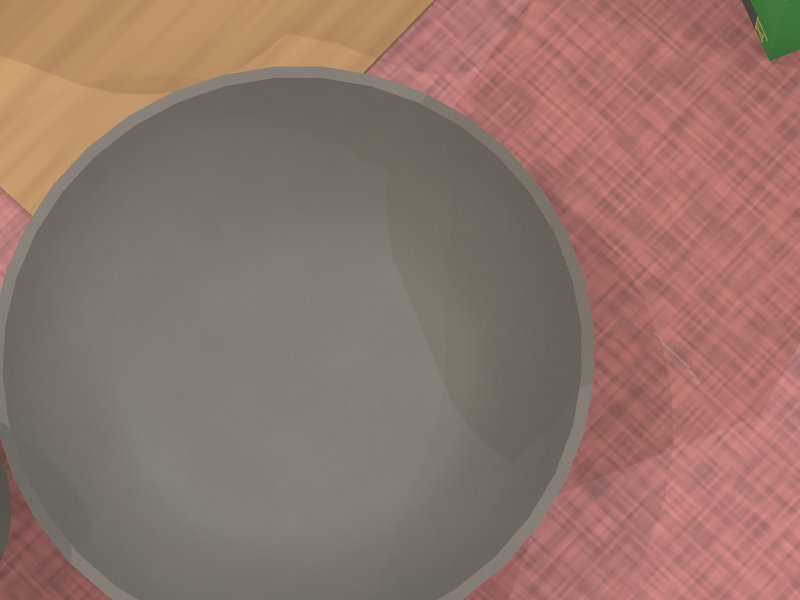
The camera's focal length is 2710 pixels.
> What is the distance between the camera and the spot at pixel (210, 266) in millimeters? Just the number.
689
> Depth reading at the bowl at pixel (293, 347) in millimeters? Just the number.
683
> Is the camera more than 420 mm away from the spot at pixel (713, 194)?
yes
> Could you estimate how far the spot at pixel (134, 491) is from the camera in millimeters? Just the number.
669
